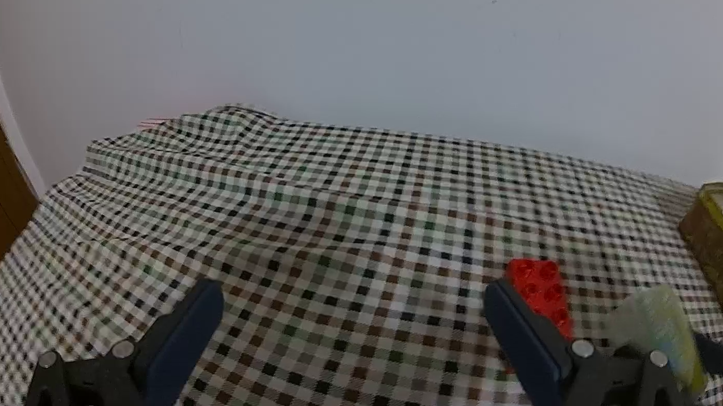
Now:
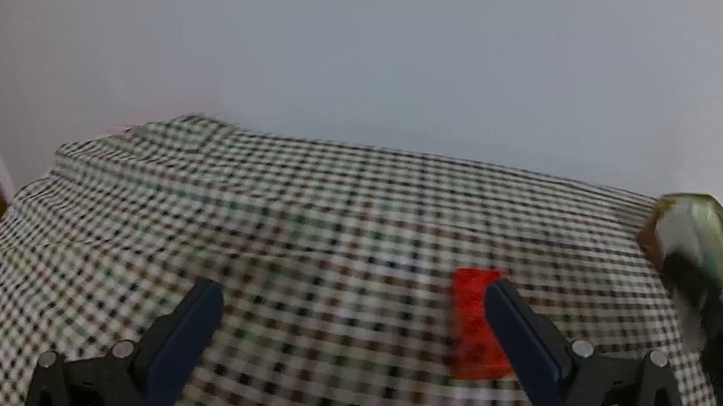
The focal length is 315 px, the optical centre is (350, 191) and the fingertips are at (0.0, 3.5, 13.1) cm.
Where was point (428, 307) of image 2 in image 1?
[482, 299]
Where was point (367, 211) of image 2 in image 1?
[416, 200]
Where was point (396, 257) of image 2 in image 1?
[448, 247]
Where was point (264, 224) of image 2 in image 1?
[310, 215]
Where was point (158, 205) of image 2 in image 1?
[198, 198]
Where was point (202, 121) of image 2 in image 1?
[239, 111]
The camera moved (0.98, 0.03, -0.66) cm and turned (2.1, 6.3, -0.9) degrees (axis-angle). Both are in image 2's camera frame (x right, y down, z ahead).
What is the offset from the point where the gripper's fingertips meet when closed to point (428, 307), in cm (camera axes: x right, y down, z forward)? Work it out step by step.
Same point in image 1: (482, 299)
Lens distortion: too large to triangulate
Estimated depth: about 16.5 cm
Right of the camera: about 4.4 cm
Down from the camera: about 6.5 cm
From the fingertips = (right, down, depth) - fingertips = (4.4, 6.5, 16.5) - (0.0, 3.5, 13.1) = (4.4, 3.0, 3.4) cm
Would closing now pinch that exact spot? no
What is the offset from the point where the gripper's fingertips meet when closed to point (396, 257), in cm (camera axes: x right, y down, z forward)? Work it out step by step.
Same point in image 1: (448, 247)
Lens distortion: too large to triangulate
Estimated depth: about 19.5 cm
Right of the camera = (x - centre x) * depth / focal length = (396 - 350) * 19.5 / 315 = 2.8 cm
Down from the camera = (y - centre y) * depth / focal length = (257 - 191) * 19.5 / 315 = 4.1 cm
From the fingertips = (right, down, depth) - fingertips = (2.8, 4.1, 19.5) - (0.0, 3.5, 13.1) = (2.8, 0.6, 6.4) cm
Would closing now pinch that exact spot? no
